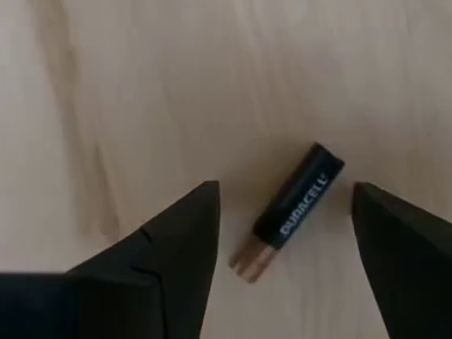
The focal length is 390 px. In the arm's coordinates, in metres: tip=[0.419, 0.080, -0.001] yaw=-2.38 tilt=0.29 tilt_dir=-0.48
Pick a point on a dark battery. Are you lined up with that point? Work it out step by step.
Dark battery: at (289, 213)
Spot straight below the gripper: (291, 195)
Offset right in the image ~ -0.001 m
Offset up in the image ~ -0.004 m
Image right, in the arm's axes = (cos(yaw), sin(yaw)) = (cos(-2.38), sin(-2.38)) = (-0.724, -0.690)
Image up, in the arm's axes = (-sin(yaw), cos(yaw)) = (0.690, -0.724)
Move = offset right * image right + offset up * image up = -0.001 * (-0.724, -0.690) + (-0.004) * (0.690, -0.724) = (-0.002, 0.004) m
New position = tip + move = (0.419, 0.080) + (-0.002, 0.004) = (0.417, 0.084) m
Distance to move = sqrt((-0.002)**2 + 0.004**2) = 0.004 m
Lined up (within 0.02 m)? 0.004 < 0.02, so yes
